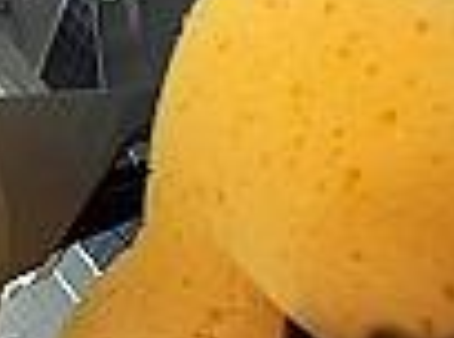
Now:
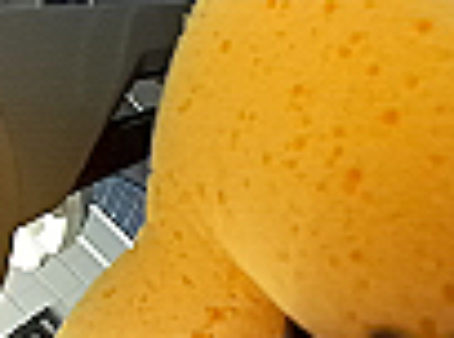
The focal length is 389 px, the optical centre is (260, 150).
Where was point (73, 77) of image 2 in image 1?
[70, 151]
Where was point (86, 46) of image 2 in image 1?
[85, 124]
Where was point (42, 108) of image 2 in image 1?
[39, 178]
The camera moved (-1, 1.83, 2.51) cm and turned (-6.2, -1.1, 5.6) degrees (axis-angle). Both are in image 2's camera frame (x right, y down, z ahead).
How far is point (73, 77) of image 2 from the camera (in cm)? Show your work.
Match in image 1: (70, 151)
Lens distortion: small
Without the rotation = (70, 151) rotated by (6.2, 1.1, -5.6) degrees = (78, 127)
Shift in y = 127 - 77 = 50 px
Pixels from centre = 127 - 150 = -23 px
Depth = (focal length * move down - pixels from centre * move ahead) / shift = (389 * 1.83 - (-23) * 2.51) / 50 = (711.87 - (-57.73)) / 50 = 769.6 / 50 = 15.4 cm
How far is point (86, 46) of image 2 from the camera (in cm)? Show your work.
Match in image 1: (85, 124)
Lens distortion: small
Without the rotation = (85, 124) rotated by (6.2, 1.1, -5.6) degrees = (88, 99)
Shift in y = 99 - 46 = 53 px
Pixels from centre = 99 - 150 = -51 px
Depth = (focal length * move down - pixels from centre * move ahead) / shift = (389 * 1.83 - (-51) * 2.51) / 53 = (711.87 - (-128.01)) / 53 = 839.88 / 53 = 15.8 cm
